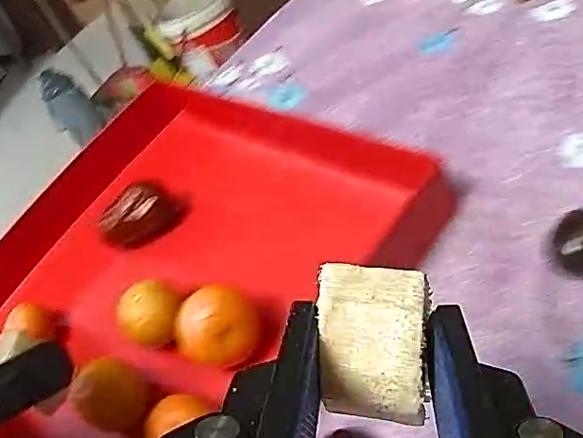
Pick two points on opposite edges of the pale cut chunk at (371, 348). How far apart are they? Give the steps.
Actual span ≈ 3.1 cm
Edge pixels: (368, 418), (375, 268)
Span in the image = √((375 − 368)² + (418 − 268)²) = 150 px
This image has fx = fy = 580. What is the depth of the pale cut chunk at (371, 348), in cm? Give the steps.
Distance = focal length × actual span / span in the image = 580 × 3.1 / 150 = 12.0 cm
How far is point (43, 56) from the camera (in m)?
3.324
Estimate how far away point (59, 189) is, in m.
0.345
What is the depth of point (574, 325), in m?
0.210
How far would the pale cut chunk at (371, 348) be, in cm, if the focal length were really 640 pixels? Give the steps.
Distance = focal length × actual span / span in the image = 640 × 3.1 / 150 = 13.2 cm
